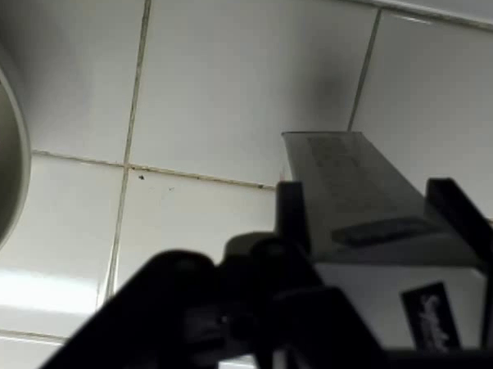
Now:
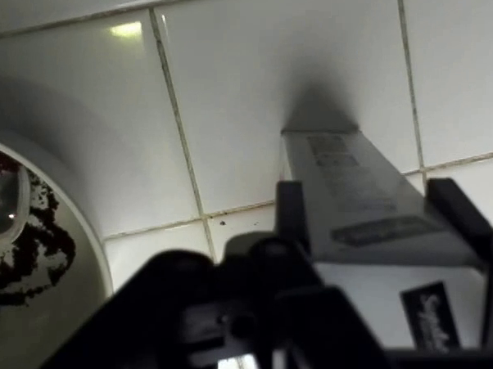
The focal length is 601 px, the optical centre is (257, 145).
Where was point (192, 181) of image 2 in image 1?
[128, 129]
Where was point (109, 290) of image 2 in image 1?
[22, 201]
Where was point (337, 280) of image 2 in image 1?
moved
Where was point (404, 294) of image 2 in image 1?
moved
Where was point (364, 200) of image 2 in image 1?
moved
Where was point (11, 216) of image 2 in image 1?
out of view
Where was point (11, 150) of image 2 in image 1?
out of view
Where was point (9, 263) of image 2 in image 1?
out of view
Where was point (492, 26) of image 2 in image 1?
[435, 99]
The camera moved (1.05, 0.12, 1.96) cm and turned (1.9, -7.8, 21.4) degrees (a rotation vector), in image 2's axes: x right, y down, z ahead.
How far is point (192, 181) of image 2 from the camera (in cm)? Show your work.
Same point in image 1: (128, 129)
Lens distortion: small
With the camera's turn undone = (128, 129) rotated by (-1.9, 7.8, -21.4) degrees = (216, 181)
Disparity in x = 216 - 192 = 24 px
Pixels from centre = 216 - 257 = -41 px
Depth = (focal length * move right - pixels from centre * move ahead) / disparity = (601 * 1.05 - (-41) * 1.96) / 24 = (631.05 - (-80.36)) / 24 = 711.41 / 24 = 29.6 cm
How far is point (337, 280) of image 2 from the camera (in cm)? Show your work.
Same point in image 1: it moved, so can't triangulate
Depth by eye: about 12.9 cm
